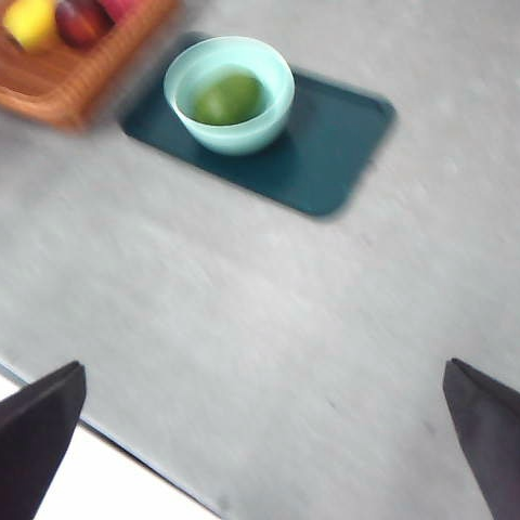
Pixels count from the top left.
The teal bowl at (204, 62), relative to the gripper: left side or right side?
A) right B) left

B

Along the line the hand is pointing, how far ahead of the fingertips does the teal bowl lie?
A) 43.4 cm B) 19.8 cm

A

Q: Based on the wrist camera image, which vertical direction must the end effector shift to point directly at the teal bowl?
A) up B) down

A

